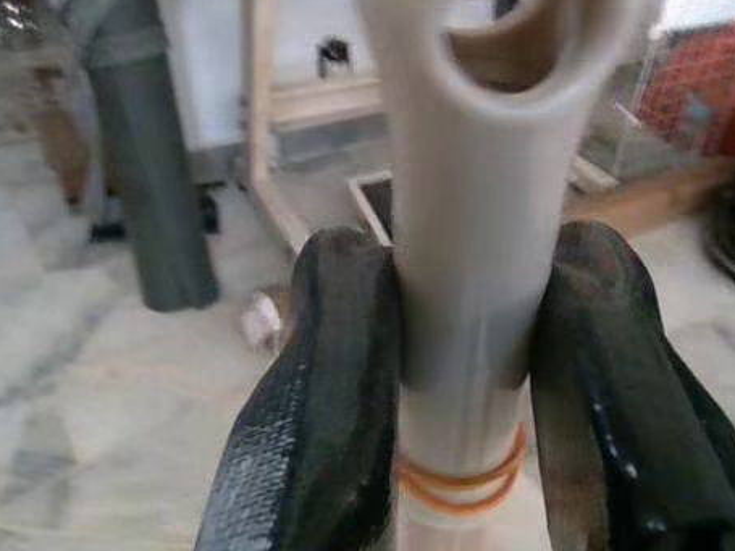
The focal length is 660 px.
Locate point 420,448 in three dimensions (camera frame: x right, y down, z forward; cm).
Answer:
(0.9, 2.7, 10.5)

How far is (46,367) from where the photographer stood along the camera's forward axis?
1060 mm

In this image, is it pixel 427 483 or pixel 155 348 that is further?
pixel 155 348

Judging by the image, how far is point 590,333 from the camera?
71 millimetres

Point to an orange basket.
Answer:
(700, 65)

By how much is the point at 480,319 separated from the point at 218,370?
1014mm

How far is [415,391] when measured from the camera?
0.10 m

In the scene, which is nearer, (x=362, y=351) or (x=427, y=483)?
(x=362, y=351)

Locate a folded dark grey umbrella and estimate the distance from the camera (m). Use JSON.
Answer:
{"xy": [141, 126], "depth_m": 0.943}

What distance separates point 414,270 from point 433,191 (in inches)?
0.56

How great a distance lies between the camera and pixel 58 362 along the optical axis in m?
1.06

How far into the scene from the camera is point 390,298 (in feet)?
0.27

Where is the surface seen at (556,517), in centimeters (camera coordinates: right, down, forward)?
(2.2, 2.8, 7.6)

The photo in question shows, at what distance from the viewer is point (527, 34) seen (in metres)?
0.07

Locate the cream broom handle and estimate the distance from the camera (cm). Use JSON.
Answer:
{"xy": [482, 175], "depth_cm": 6.6}

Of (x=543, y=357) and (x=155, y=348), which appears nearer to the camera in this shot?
(x=543, y=357)

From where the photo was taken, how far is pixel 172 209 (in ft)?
3.40

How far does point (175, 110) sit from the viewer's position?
0.97 meters

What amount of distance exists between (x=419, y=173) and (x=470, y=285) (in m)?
0.02
